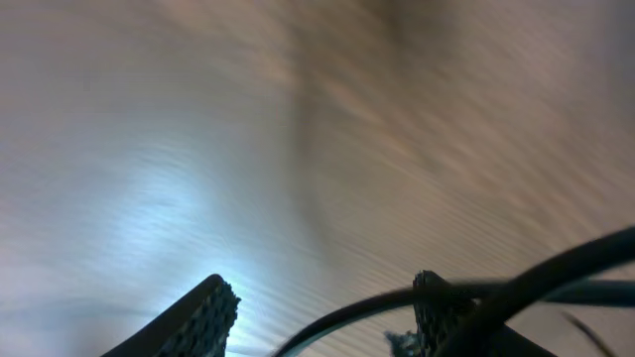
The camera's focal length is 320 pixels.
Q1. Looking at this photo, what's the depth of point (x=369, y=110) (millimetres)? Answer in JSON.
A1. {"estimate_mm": 224}

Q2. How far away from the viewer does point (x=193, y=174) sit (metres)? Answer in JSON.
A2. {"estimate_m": 0.211}

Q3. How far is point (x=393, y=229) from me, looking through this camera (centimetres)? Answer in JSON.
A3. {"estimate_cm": 24.6}

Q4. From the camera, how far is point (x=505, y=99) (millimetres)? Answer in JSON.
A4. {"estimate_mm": 241}

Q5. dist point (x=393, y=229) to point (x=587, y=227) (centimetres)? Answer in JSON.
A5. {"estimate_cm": 18.3}

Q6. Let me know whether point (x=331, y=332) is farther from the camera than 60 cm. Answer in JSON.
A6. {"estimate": false}

